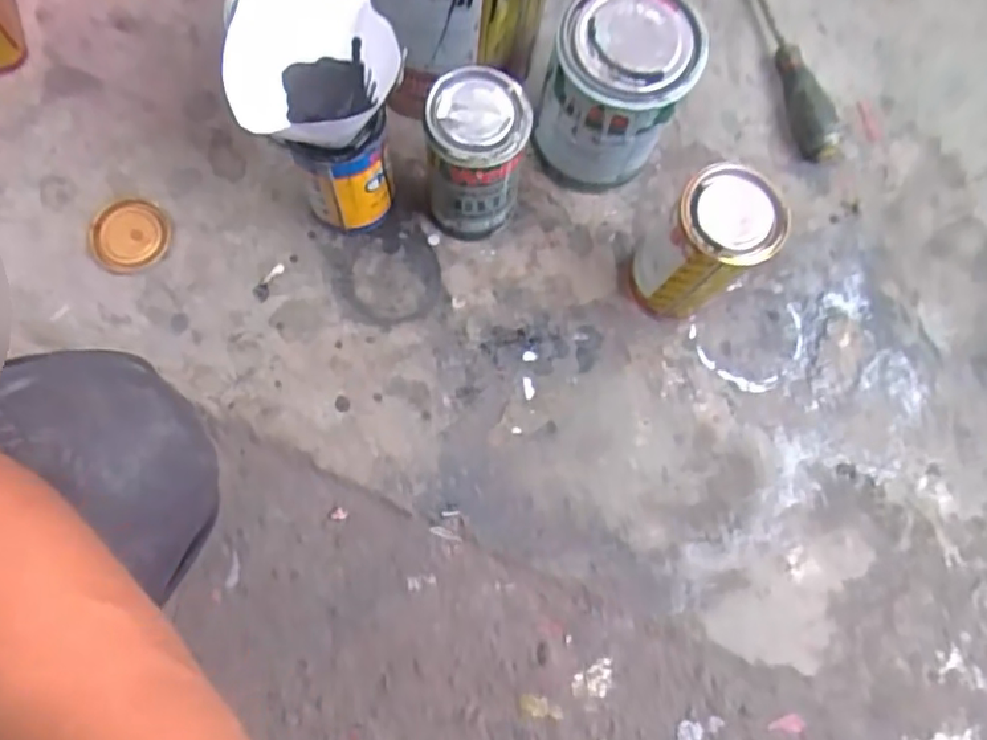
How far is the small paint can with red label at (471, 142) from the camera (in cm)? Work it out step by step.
Opposite edges: (478, 64), (478, 239)
True size ≈ 13.2 cm
Size in pixels = 239 - 64 = 175 px
Focal length ≈ 760 px
Distance = focal length * true size / size in pixels = 760 * 13.2 / 175 = 57.3 cm
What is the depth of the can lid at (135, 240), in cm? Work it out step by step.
Opposite edges: (89, 235), (171, 235)
True size ≈ 6.9 cm
Size in pixels = 171 - 89 = 82 px
Distance = focal length * true size / size in pixels = 760 * 6.9 / 82 = 64.0 cm
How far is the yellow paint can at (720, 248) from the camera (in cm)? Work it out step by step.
Opposite edges: (631, 291), (775, 190)
True size ≈ 13.0 cm
Size in pixels = sqrt((775 - 631)^2 + (291 - 190)^2) = 176 px
Distance = focal length * true size / size in pixels = 760 * 13.0 / 176 = 56.1 cm
